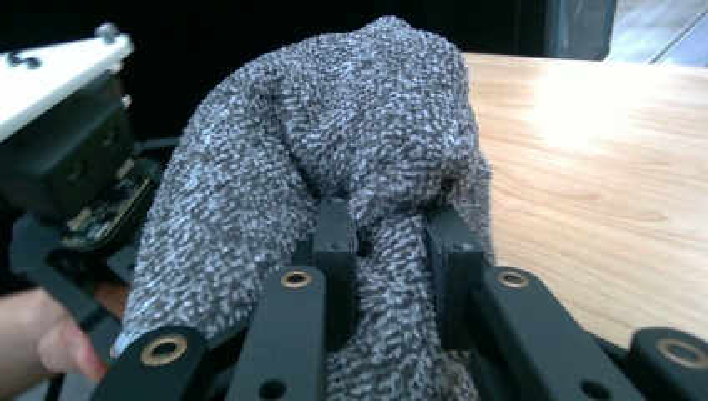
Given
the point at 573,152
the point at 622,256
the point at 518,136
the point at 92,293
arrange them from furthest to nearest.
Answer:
the point at 518,136 → the point at 573,152 → the point at 622,256 → the point at 92,293

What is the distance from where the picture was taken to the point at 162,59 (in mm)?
835

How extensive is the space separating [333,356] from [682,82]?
463mm

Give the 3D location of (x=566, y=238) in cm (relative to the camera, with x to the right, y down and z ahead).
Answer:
(14.9, 2.7, 25.2)

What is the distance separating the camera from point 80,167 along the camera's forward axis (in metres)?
0.123

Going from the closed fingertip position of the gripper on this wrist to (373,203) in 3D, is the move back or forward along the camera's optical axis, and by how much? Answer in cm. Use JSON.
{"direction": "back", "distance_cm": 2.4}

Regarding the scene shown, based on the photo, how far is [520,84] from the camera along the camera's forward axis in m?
0.447

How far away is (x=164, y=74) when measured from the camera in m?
0.843

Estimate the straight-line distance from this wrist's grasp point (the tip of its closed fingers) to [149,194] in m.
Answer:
0.103

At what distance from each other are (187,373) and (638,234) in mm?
284

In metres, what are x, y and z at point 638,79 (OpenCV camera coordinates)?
(0.305, -0.129, 0.385)

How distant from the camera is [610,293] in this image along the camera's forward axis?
0.214m

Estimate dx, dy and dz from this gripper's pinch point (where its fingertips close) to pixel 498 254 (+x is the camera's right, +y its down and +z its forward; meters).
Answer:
(0.094, 0.032, 0.145)

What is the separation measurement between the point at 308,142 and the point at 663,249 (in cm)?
24.7

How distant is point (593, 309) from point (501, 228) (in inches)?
3.28

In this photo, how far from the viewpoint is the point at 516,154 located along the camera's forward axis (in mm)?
340

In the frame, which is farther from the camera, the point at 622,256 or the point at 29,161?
the point at 622,256

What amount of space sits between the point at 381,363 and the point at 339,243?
26mm

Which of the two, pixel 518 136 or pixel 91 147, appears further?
pixel 518 136

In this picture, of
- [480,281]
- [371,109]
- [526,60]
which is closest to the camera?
[480,281]

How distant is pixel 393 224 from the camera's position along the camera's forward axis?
8.8 cm

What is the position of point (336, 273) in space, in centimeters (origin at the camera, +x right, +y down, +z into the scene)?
(-0.3, 1.5, 7.5)

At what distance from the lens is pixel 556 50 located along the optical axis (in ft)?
4.499

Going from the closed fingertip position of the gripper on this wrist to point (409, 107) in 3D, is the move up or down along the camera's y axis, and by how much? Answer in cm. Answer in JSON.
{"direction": "up", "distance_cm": 3.0}

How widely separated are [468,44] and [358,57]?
4.492 feet

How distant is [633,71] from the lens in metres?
0.401

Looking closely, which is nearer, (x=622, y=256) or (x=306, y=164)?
(x=306, y=164)
